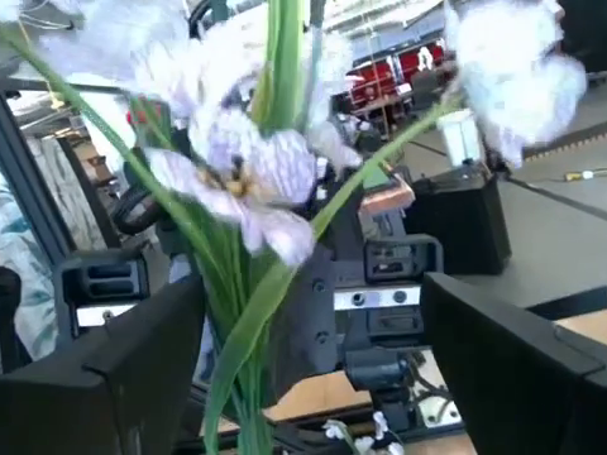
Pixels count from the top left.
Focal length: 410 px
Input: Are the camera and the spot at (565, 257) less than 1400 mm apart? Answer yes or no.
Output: no
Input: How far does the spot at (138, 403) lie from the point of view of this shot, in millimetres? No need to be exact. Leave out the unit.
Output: 64
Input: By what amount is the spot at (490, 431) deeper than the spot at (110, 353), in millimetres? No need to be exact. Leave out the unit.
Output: 20
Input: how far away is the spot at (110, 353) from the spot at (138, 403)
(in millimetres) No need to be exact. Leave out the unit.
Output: 10
